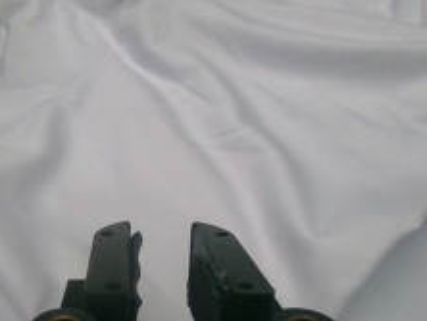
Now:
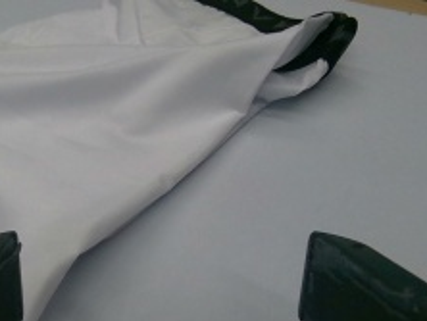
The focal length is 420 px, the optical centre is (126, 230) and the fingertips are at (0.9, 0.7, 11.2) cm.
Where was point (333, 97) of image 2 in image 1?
out of view
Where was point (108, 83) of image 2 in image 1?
[401, 64]
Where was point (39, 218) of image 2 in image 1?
[339, 182]
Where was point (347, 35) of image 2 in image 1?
out of view
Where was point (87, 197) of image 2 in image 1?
[383, 174]
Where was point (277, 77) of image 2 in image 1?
out of view
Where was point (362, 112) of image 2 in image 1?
out of view
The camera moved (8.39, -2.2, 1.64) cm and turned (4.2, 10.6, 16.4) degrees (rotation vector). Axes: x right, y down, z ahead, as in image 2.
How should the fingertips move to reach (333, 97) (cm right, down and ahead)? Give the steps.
Match in image 1: out of view, so can't triangulate
Depth by eye ≈ 23.9 cm
Right of the camera ≈ 11.9 cm
Down from the camera ≈ -7.7 cm
Offset = (right, down, depth) − fingertips = (11.9, -7.7, 23.9) − (0.9, 0.7, 11.2) = (11.0, -8.4, 12.7) cm
Would the fingertips close on that exact spot? no
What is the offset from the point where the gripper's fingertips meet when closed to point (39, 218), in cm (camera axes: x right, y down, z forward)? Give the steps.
Match in image 1: (339, 182)
Lens distortion: small
Corrected for the turn = (339, 182) rotated by (-4.2, -10.6, -16.4) degrees = (232, 172)
Shift in x = 232 − 39 = 193 px
Pixels from centre = 232 − 126 = 106 px
Depth = (focal length × move right − pixels from centre × move ahead) ÷ shift = (420 × 8.39 − 106 × 1.64) ÷ 193 = (3523.8 − 173.84) ÷ 193 = 3349.96 ÷ 193 = 17.4 cm
Right of the camera = (x − centre x) × depth ÷ focal length = (39 − 126) × 17.4 ÷ 420 = -3.6 cm
Down from the camera = (y − centre y) × depth ÷ focal length = (218 − 230) × 17.4 ÷ 420 = -0.5 cm
Offset = (right, down, depth) − fingertips = (-3.6, -0.5, 17.4) − (0.9, 0.7, 11.2) = (-4.5, -1.2, 6.2) cm
Would the fingertips close on that exact spot? no
